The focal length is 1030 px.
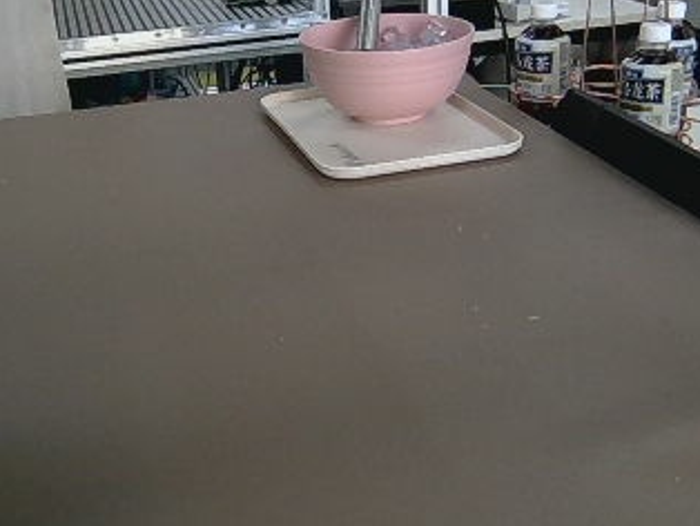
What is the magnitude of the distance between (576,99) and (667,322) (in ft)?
1.379

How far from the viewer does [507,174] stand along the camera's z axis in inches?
39.41

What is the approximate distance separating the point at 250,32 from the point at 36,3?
39.2cm

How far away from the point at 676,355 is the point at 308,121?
606mm

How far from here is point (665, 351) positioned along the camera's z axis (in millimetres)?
689

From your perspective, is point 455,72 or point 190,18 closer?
point 455,72

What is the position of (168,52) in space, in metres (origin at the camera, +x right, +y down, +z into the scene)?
(-0.339, -0.393, 1.888)

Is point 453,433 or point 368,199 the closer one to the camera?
point 453,433

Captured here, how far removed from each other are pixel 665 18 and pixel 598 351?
54.1 centimetres

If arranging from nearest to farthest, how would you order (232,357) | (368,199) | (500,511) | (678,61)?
(500,511), (232,357), (368,199), (678,61)

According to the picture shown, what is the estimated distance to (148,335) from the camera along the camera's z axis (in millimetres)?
734

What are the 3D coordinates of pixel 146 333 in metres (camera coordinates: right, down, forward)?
(-0.147, 0.050, 0.738)

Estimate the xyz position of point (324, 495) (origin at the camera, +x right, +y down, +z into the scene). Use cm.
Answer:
(-1.4, 12.4, 56.4)

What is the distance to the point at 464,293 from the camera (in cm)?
77.7

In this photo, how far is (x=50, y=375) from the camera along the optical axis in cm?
68.7

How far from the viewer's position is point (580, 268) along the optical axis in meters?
0.805

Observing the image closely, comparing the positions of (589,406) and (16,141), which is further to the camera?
(16,141)

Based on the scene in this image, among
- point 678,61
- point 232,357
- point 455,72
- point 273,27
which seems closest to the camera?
point 232,357

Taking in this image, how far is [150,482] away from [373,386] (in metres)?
0.157

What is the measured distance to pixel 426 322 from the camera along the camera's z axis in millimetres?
736

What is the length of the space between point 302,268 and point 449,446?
0.859ft

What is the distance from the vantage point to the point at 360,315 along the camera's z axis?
750 mm

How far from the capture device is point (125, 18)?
2052mm
